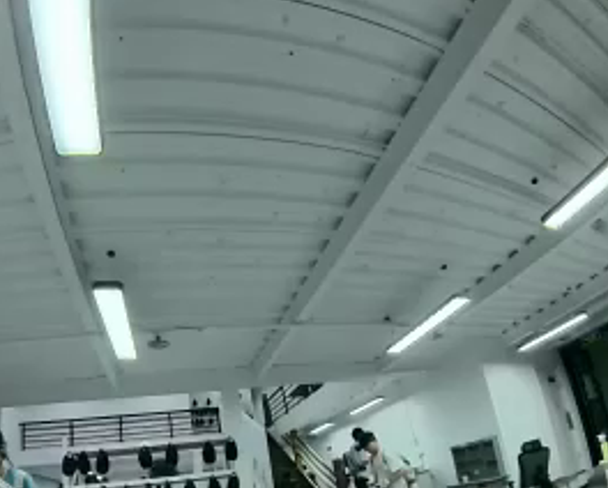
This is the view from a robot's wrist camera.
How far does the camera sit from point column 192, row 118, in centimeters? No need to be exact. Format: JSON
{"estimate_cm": 177}
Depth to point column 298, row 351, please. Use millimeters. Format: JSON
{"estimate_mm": 4324}
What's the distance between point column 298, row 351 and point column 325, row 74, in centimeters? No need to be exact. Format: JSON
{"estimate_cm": 333}
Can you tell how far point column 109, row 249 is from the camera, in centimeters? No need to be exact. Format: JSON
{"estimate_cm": 220}
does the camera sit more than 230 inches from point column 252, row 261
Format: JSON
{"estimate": false}
